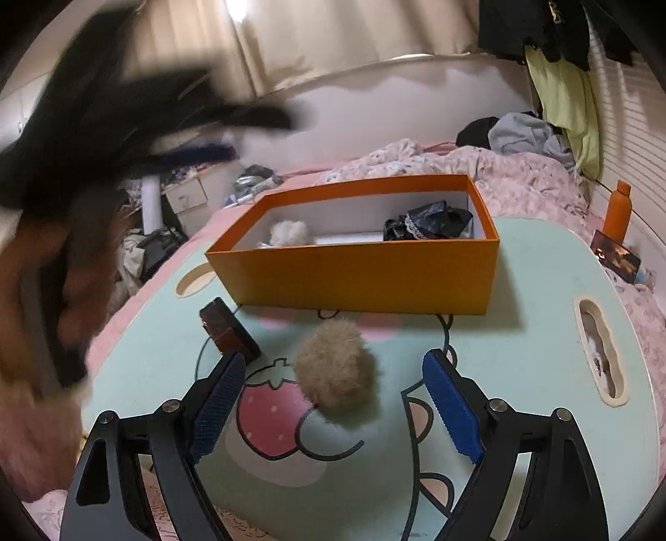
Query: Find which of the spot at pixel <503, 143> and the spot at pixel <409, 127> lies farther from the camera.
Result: the spot at pixel <409, 127>
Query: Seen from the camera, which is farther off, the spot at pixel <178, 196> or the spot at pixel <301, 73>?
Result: the spot at pixel <178, 196>
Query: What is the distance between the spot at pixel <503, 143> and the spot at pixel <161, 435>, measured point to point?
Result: around 126.9 centimetres
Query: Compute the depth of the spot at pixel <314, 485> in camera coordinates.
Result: around 11.1 centimetres
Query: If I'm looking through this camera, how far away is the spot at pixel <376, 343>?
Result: around 18.1 centimetres
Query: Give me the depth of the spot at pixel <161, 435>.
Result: around 5.1 centimetres
